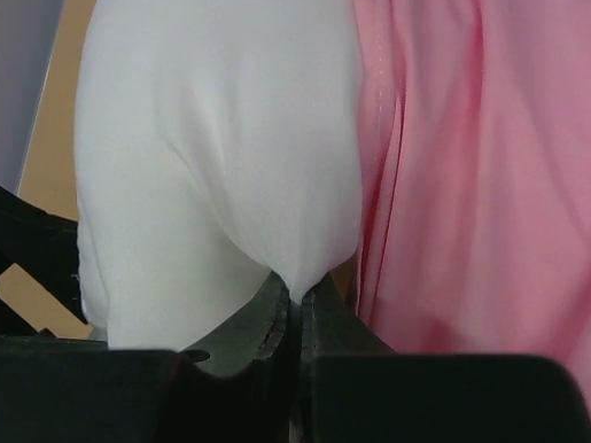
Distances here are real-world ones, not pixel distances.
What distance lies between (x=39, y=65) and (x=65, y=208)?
21.0cm

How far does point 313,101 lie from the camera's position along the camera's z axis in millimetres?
132

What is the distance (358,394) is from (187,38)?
13.1 centimetres

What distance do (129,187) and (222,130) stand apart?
37 millimetres

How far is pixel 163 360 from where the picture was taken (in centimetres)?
3.5

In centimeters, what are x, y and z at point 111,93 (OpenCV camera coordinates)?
(-5.7, -4.0, 14.3)

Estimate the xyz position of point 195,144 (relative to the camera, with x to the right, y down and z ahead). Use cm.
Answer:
(-2.9, -2.3, 13.4)

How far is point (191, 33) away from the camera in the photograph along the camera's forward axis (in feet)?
0.45

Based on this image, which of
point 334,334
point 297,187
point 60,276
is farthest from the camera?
point 60,276

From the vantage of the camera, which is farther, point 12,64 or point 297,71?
point 12,64

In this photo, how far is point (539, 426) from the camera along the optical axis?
3.0 centimetres

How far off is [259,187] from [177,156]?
29 millimetres

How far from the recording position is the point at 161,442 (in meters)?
0.03

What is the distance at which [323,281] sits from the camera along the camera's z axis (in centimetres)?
11.9

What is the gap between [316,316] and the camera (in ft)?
0.31

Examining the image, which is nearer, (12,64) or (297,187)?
(297,187)

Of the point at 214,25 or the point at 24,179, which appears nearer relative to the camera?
the point at 214,25

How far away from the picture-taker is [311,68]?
0.443ft

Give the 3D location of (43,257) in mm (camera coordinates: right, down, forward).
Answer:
(-130, 19, 239)

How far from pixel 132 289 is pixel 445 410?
0.13m

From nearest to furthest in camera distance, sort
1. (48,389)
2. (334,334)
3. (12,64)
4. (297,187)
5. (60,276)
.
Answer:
1. (48,389)
2. (334,334)
3. (297,187)
4. (60,276)
5. (12,64)

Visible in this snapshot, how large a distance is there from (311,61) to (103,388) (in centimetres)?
12.0

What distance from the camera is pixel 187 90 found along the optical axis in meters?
0.14
